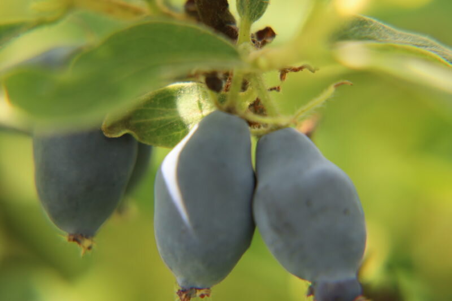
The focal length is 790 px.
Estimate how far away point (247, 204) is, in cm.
7.9
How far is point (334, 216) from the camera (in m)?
0.076
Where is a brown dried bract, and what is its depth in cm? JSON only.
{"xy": [294, 70], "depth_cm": 8.9}
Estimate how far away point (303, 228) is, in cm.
7.6
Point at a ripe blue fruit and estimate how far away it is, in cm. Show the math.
Position in the image: (205, 203)
Edges: (188, 297), (220, 113)
Apparent span = √((220 − 188)² + (297 − 113)²) = 187 px
Real span ≈ 1.9 cm
Distance from the camera = focal length × real span ÷ apparent span = 790 × 1.9 ÷ 187 = 8.0 cm
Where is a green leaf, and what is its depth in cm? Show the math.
Position in the image: (163, 115)
Edges: (105, 134), (207, 98)
Apparent span = √((207 − 105)² + (134 − 98)²) = 108 px
Real span ≈ 1.2 cm
Distance from the camera = focal length × real span ÷ apparent span = 790 × 1.2 ÷ 108 = 8.8 cm
